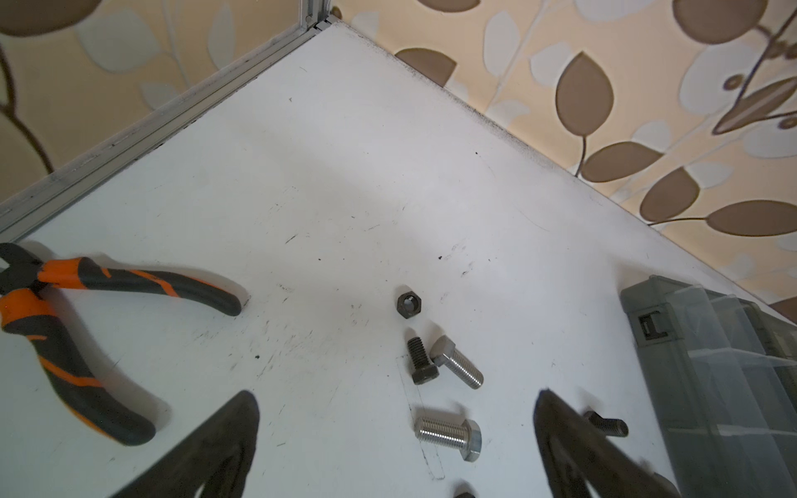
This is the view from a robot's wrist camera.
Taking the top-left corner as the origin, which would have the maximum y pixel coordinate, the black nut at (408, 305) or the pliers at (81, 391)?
The pliers
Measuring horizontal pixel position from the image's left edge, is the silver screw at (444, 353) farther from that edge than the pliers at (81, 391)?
Yes
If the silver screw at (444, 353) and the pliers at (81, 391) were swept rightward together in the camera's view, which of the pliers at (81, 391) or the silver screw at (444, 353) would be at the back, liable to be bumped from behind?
The pliers
